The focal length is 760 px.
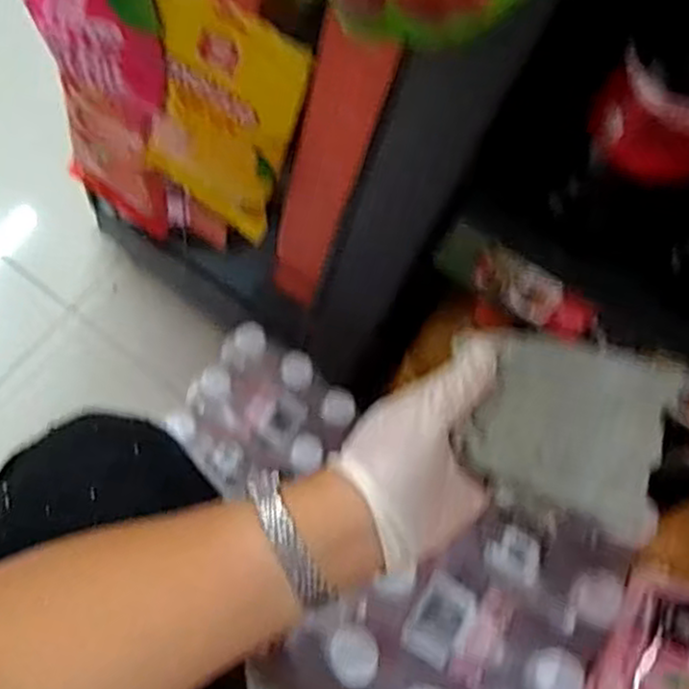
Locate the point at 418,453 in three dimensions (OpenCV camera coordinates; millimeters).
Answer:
(32, 52, 375)

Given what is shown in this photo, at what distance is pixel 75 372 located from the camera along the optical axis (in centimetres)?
100.4

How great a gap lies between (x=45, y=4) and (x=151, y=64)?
10.2cm

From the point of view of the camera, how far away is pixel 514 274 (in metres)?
0.603

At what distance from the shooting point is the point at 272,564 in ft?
1.170

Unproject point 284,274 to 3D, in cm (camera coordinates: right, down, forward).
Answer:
(-6.6, -7.2, 78.6)

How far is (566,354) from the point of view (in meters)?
0.423

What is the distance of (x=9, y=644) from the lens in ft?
1.074

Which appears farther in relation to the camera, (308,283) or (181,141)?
(308,283)

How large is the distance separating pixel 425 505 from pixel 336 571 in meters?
0.054

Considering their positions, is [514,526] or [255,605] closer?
[255,605]

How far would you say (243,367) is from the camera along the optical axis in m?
0.788

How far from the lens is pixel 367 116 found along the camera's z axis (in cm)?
53.2

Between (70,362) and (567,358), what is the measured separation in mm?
760

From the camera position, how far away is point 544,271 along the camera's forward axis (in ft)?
1.955

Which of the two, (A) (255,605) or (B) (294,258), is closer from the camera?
(A) (255,605)

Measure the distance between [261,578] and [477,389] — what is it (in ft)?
0.465

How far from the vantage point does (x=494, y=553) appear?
0.532 meters

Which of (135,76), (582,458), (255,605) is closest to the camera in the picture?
(255,605)

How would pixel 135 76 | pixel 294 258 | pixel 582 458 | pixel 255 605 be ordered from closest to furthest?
pixel 255 605 → pixel 582 458 → pixel 135 76 → pixel 294 258

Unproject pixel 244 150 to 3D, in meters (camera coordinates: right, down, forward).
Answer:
(-0.084, -0.156, 0.609)

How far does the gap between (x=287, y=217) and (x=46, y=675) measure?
46.2 cm

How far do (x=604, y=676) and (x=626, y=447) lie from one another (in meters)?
0.157
